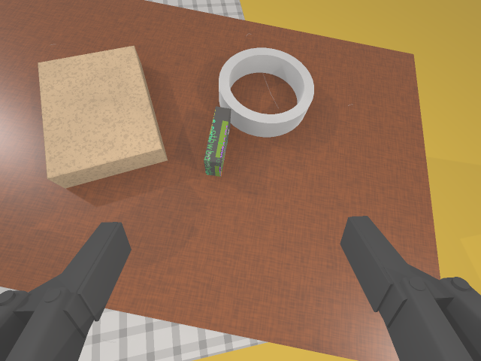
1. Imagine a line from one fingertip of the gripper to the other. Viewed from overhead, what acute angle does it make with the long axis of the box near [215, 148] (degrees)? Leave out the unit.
80
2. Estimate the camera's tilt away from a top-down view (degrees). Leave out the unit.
22
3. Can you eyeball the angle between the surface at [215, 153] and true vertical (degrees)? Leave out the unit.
90
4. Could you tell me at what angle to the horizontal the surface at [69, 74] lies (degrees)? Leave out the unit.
0
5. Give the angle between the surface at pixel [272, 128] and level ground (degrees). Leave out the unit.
90
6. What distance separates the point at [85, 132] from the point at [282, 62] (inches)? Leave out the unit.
8.0
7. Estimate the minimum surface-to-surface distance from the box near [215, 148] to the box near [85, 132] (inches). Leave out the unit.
1.5
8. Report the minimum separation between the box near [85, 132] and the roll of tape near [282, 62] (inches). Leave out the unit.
2.6
